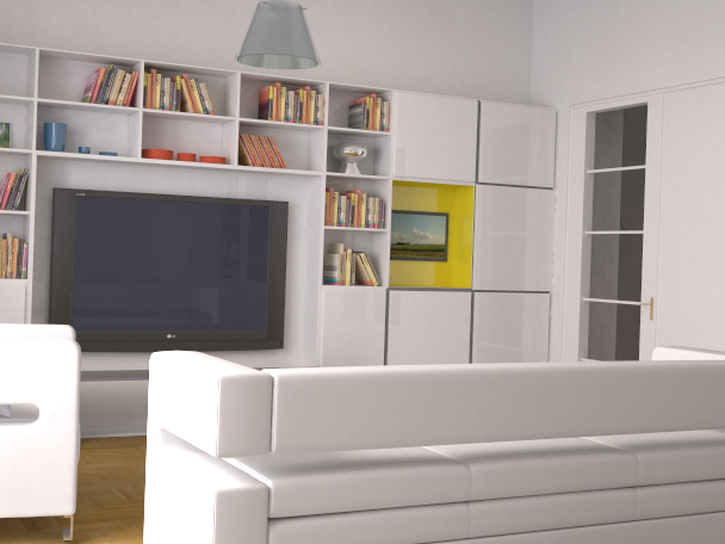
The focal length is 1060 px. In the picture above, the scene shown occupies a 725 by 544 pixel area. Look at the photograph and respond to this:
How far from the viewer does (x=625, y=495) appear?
3.99 meters

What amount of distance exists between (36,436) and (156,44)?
381 centimetres

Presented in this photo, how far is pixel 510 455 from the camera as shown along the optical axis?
3.85m

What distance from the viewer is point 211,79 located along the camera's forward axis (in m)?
7.49

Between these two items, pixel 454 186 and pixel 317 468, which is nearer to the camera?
pixel 317 468

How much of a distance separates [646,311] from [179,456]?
4.57m

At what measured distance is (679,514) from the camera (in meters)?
4.12

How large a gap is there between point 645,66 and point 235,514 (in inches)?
211

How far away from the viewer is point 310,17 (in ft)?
25.9

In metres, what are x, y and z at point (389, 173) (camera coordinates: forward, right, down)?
(7.83, 0.20, -0.73)

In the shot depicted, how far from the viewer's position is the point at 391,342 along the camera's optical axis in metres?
7.84

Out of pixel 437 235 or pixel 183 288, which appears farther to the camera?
pixel 437 235

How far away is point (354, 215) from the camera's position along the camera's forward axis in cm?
777

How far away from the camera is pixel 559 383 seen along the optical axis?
383 centimetres

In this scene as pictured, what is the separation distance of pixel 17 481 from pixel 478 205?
467cm

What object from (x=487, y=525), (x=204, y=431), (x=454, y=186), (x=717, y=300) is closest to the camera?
(x=204, y=431)

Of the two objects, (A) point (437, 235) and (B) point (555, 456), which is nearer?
(B) point (555, 456)

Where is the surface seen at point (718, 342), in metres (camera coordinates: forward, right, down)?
(6.85, 2.32, 0.46)

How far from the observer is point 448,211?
8380 millimetres

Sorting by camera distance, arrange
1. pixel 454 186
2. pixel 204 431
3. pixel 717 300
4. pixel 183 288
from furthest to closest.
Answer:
pixel 454 186 → pixel 183 288 → pixel 717 300 → pixel 204 431

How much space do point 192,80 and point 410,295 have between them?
7.32 ft

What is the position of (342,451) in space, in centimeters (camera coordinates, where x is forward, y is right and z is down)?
(381, -7, 64)

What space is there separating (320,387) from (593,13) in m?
5.57
